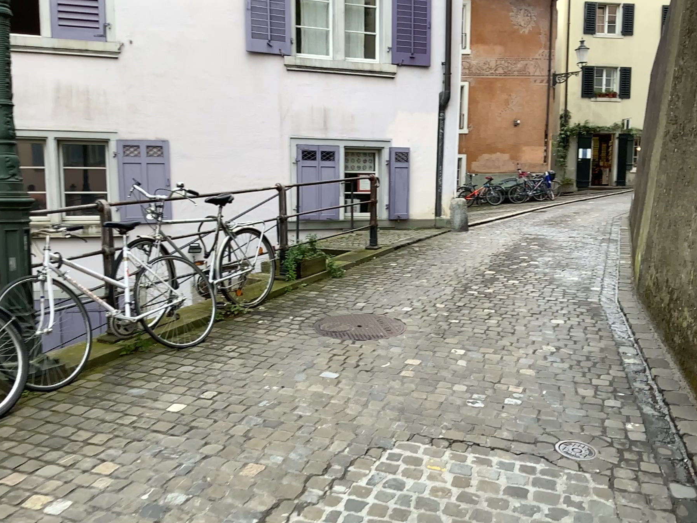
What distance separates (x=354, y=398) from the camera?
3.40 metres

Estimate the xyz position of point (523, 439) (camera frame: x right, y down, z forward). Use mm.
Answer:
(832, 844, 2949)

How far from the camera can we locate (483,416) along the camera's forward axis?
320 cm

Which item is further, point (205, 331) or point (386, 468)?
point (205, 331)

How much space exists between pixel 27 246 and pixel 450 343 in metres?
2.74

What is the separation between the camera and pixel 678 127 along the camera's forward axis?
13.5 ft

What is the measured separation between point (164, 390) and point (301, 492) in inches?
52.2

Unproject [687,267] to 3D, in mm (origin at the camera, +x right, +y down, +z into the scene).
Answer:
(2008, 34, 3690)

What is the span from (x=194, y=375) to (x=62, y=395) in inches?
28.3

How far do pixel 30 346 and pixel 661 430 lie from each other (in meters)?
3.33

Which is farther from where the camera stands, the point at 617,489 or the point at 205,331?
the point at 205,331

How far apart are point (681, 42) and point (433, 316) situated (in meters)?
2.55

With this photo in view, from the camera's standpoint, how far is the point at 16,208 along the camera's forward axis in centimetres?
346

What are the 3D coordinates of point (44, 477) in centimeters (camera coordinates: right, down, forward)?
(-126, 90, 258)

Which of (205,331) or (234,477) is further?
(205,331)

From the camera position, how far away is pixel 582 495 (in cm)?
250

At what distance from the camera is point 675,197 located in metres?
4.11

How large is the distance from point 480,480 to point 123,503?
1435 millimetres

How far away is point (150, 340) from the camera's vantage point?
4321mm

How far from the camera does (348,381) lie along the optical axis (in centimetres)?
364

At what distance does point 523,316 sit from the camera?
16.2 feet
